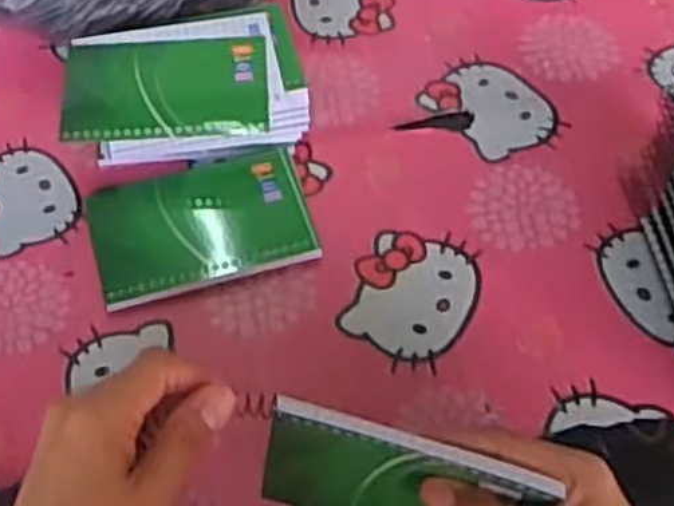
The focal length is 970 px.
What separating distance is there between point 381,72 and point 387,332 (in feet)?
0.661

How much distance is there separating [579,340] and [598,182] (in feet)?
0.375

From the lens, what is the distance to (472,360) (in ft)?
1.911

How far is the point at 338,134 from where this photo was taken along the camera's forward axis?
0.657 m

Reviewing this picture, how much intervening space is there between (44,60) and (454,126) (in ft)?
0.971

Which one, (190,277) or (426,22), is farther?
(426,22)

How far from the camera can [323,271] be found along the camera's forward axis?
60.5cm

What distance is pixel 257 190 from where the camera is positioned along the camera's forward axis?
2.028 feet

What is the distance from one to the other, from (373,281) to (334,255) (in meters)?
0.029

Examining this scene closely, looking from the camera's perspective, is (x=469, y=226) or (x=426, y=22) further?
(x=426, y=22)

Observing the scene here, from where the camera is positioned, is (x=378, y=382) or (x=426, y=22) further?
(x=426, y=22)

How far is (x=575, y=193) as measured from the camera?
0.644m

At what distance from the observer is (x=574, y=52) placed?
0.705 m

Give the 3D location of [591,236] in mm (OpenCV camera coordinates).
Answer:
(155, -12, 629)

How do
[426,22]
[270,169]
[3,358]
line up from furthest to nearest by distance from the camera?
[426,22] > [270,169] > [3,358]

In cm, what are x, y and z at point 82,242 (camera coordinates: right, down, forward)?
(-16.1, -0.6, 60.5)

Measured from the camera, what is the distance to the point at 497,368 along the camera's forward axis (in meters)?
0.580

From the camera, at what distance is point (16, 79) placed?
67.3 centimetres

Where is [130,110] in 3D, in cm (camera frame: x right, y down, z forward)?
(-12.8, -8.9, 59.3)

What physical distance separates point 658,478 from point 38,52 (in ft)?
1.587

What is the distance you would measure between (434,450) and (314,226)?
0.198m

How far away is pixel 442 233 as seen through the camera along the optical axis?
0.622 metres

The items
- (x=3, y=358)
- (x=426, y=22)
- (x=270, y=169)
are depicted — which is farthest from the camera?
(x=426, y=22)
